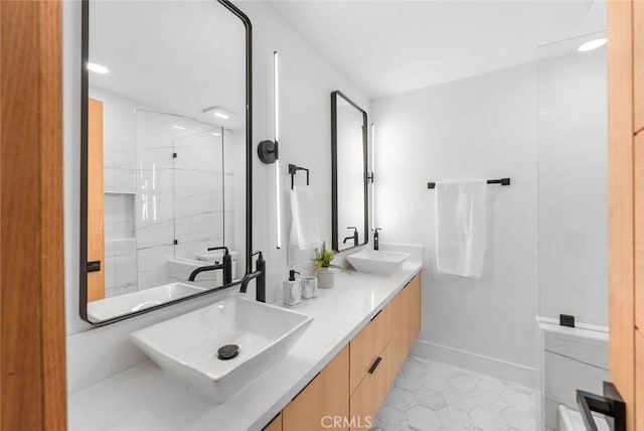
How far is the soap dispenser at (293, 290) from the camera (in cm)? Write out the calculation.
Opposite edges: (292, 269), (291, 306)
Actual span ≈ 20.2 cm
Span in the image = sqrt((292 - 291)^2 + (306 - 269)^2) = 37 px
Focal length ≈ 270 px
Depth = focal length * actual span / span in the image = 270 * 20.2 / 37 = 147.4 cm
